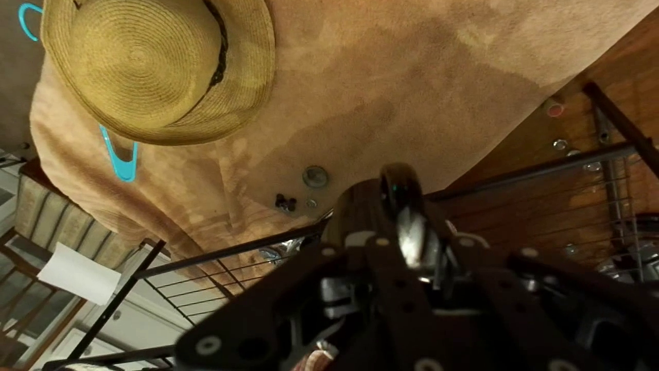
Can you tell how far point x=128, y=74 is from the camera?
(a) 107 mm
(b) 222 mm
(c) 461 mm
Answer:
c
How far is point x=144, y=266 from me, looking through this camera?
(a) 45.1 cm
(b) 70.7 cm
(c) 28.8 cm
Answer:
b
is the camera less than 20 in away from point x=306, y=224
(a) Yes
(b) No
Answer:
b
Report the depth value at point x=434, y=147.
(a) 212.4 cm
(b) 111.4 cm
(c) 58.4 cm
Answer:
c
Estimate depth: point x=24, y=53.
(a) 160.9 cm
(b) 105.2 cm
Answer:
a
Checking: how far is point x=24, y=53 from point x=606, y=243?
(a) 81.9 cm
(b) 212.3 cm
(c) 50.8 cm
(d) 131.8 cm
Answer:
b
